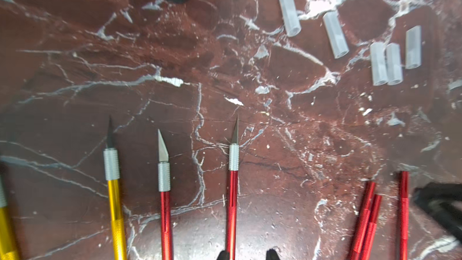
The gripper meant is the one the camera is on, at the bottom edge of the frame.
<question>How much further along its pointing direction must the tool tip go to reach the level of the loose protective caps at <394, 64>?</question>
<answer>~15.9 centimetres</answer>
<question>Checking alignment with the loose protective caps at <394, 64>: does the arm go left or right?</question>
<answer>right</answer>
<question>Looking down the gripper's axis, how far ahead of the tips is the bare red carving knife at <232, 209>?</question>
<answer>~6.2 centimetres</answer>
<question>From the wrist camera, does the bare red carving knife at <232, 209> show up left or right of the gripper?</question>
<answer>left</answer>
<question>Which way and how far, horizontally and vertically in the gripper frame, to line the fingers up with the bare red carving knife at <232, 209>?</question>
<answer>1.1 centimetres left and 2.9 centimetres down</answer>
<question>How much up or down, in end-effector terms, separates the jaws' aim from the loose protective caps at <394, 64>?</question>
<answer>6.9 centimetres up</answer>
